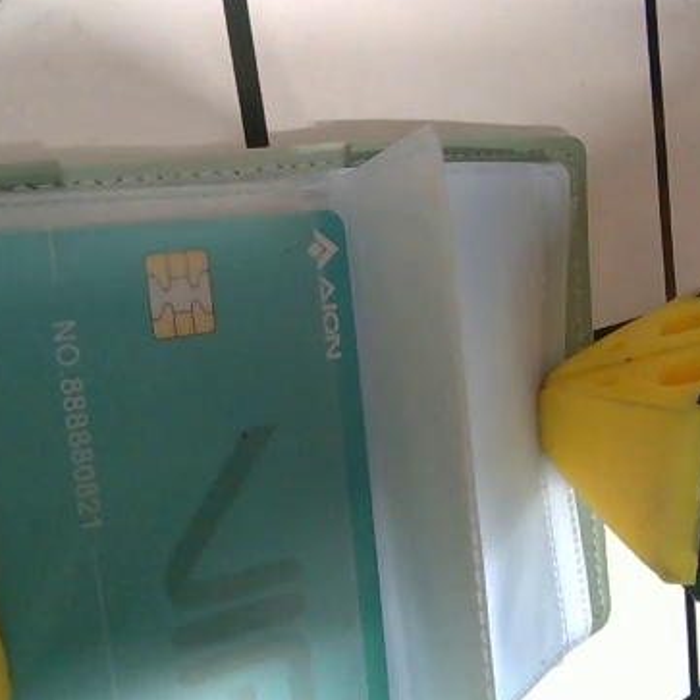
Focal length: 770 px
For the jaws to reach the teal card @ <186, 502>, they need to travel 24 millimetres to the left, 9 millimetres up and 17 millimetres forward.
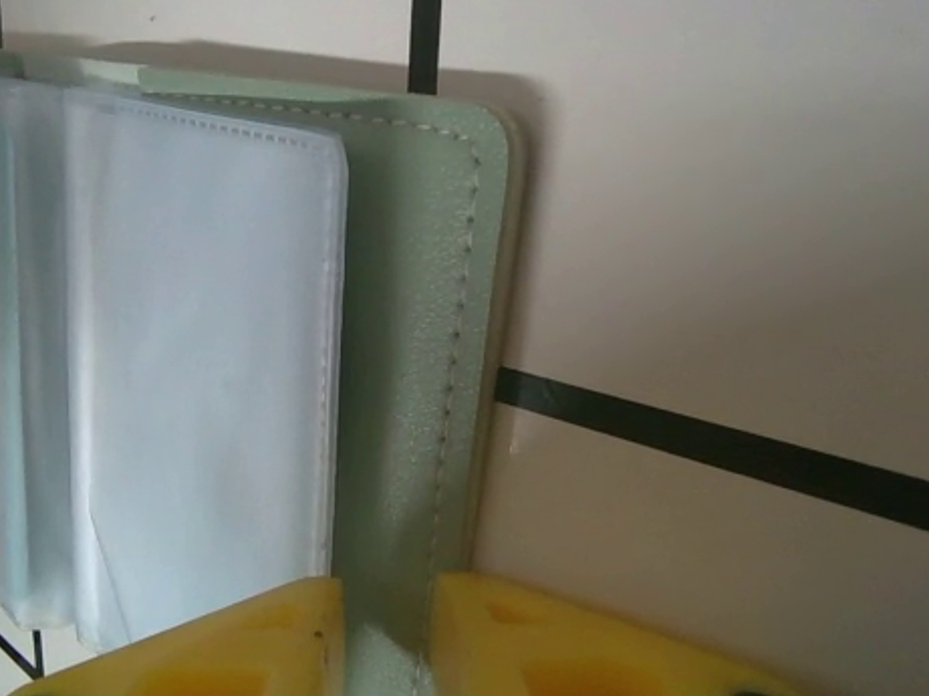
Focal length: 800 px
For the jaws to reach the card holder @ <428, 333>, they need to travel 3 millimetres to the right, 33 millimetres up and 7 millimetres forward.
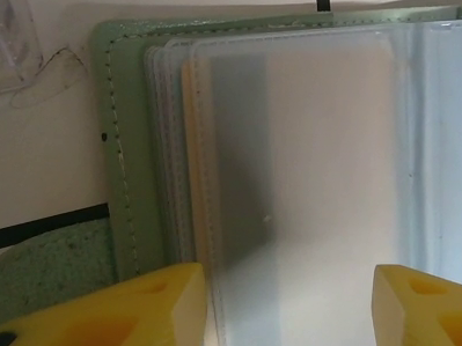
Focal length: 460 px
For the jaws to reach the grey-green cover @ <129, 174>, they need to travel 34 millimetres to the left, 18 millimetres up and 13 millimetres forward.
